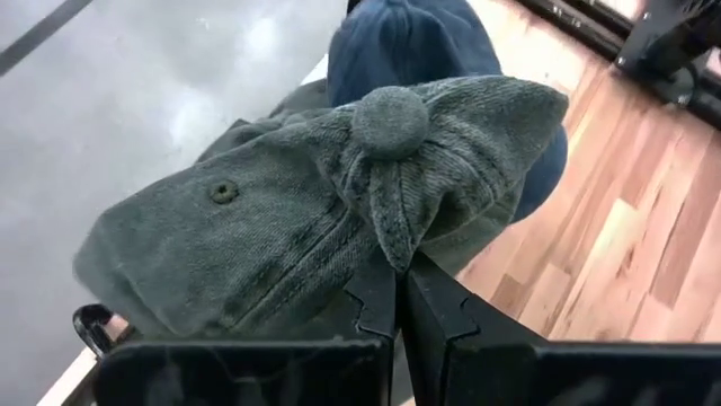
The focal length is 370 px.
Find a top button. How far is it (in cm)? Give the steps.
Pixel: (390, 120)
Opposite edges: (352, 123), (428, 123)
Size in pixels = 428 − 352 = 76 px
Physical size ≈ 2.0 cm
Distance = focal length × physical size / size in pixels = 370 × 2.0 / 76 = 9.7 cm
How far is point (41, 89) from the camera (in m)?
1.323
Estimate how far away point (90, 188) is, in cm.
125.3
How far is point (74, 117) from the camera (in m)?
1.309
